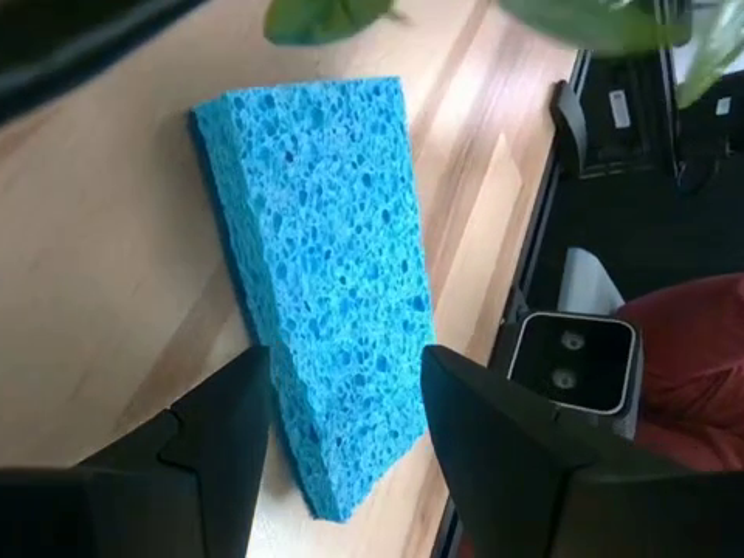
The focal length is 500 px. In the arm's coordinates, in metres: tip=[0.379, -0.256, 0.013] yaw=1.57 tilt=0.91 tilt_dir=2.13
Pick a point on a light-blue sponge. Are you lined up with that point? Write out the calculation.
Light-blue sponge: pixel (324, 264)
Spot straight below the gripper: (314, 369)
Offset right in the image ≈ 0.001 m
Offset up in the image ≈ 0.025 m
Image right, in the arm's axes = (cos(yaw), sin(yaw)) = (cos(1.57), sin(1.57)) = (0.001, 1.000)
Image up, in the arm's axes = (-sin(yaw), cos(yaw)) = (-1.000, 0.001)
Move = offset right × image right + offset up × image up = 0.001 × (0.001, 1.000) + 0.025 × (-1.000, 0.001) = (-0.025, 0.001) m
Goal = tip + move = (0.379, -0.256) + (-0.025, 0.001) = (0.354, -0.255) m
Distance to move = √((-0.025)² + 0.001²) = 0.025 m
Lined up (within 0.02 m)? 0.025 ≥ 0.02, so no
